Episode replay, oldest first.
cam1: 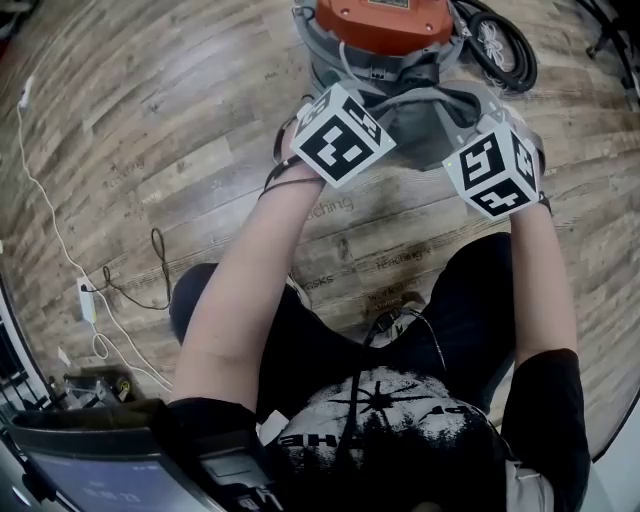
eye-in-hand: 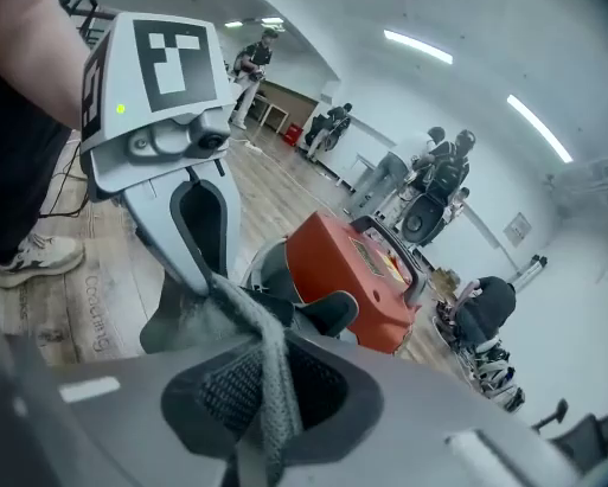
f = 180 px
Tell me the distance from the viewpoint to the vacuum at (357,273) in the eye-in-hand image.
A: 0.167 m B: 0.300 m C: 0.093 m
A
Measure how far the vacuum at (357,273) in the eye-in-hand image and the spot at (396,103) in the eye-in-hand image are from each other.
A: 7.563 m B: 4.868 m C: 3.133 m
B
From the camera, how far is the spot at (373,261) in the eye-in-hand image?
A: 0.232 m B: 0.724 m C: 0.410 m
A
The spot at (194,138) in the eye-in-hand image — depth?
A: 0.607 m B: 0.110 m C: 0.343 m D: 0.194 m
B
